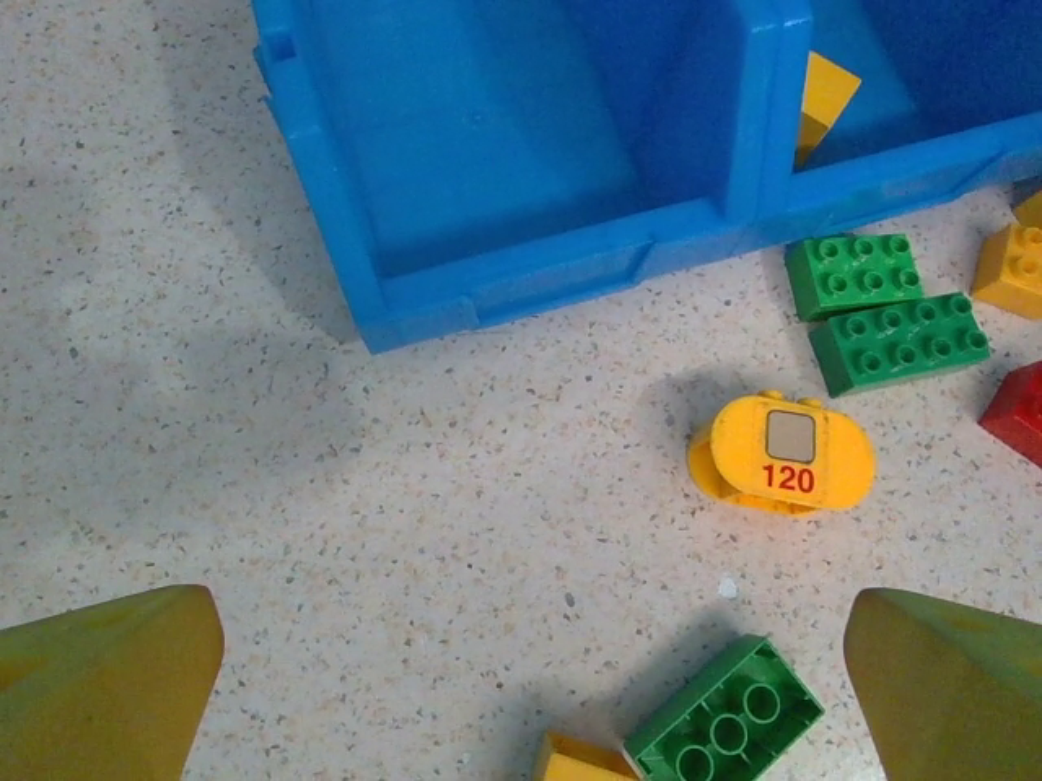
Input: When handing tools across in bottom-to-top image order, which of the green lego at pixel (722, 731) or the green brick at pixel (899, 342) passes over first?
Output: The green lego.
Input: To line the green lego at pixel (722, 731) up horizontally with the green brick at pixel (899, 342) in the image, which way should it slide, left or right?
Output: Right.
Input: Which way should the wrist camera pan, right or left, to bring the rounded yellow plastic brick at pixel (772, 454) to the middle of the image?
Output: Right.
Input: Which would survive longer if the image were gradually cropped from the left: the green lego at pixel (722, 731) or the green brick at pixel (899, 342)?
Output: The green brick.
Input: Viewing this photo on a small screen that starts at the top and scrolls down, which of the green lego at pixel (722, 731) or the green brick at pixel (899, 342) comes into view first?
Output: The green brick.
